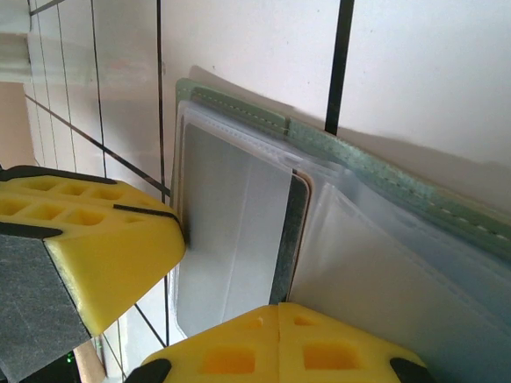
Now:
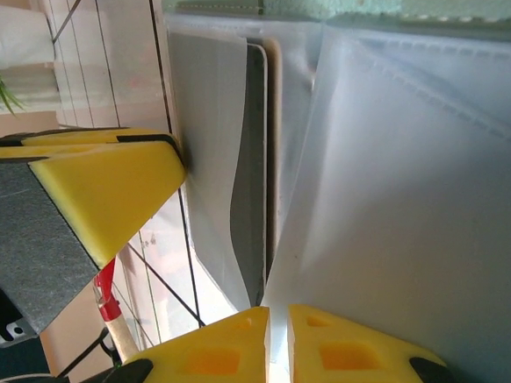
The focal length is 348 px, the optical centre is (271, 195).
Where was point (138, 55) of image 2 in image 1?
[137, 84]
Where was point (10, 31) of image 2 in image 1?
out of view
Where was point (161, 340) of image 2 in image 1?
[119, 348]
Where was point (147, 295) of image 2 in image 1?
hidden
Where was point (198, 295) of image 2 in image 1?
[171, 328]
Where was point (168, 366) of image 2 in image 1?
on the gripper
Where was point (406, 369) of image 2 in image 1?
on the gripper
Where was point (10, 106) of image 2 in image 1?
out of view
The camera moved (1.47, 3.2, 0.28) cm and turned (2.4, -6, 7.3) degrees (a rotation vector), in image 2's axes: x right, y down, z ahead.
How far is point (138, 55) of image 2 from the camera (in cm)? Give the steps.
Match in image 1: (137, 84)
Lens distortion: small
With the camera's turn undone = (137, 84) rotated by (-2.4, 6, -7.3) degrees = (167, 118)
Shift in y = 118 - 55 = 63 px
Pixels from centre = 118 - 195 = -77 px
Depth = (focal length * move down - pixels from centre * move ahead) / shift = (348 * 3.2 - (-77) * 0.28) / 63 = (1113.6 - (-21.56)) / 63 = 1135.16 / 63 = 18.0 cm
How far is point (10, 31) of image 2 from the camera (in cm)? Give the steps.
Match in image 1: out of view, so can't triangulate
Estimated depth: about 37.7 cm
